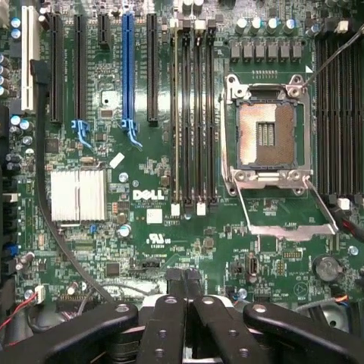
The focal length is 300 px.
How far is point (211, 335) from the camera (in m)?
0.088
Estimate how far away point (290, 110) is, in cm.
25.3
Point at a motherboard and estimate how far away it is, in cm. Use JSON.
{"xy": [152, 167], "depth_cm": 25.6}
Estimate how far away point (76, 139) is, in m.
0.256
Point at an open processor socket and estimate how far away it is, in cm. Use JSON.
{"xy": [267, 135], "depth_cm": 25.4}
